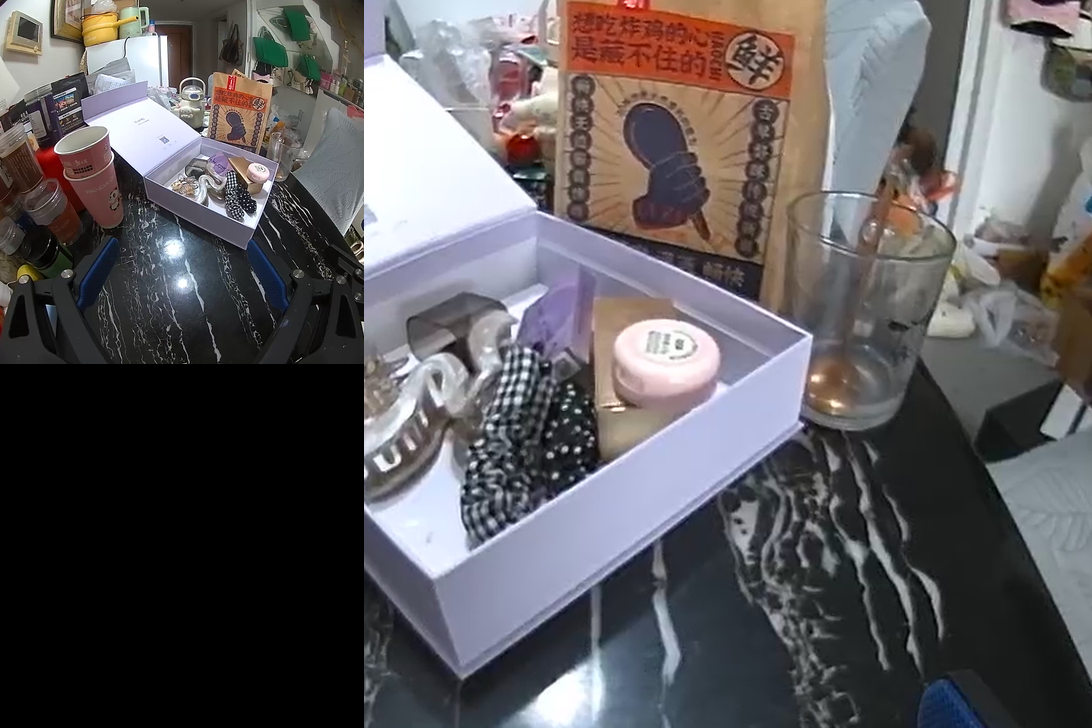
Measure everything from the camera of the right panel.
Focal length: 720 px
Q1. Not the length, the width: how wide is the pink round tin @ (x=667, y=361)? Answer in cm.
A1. 4.8 cm

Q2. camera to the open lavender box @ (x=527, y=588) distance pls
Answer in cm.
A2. 27.5 cm

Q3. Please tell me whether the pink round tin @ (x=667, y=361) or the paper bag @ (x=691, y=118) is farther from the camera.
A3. The paper bag

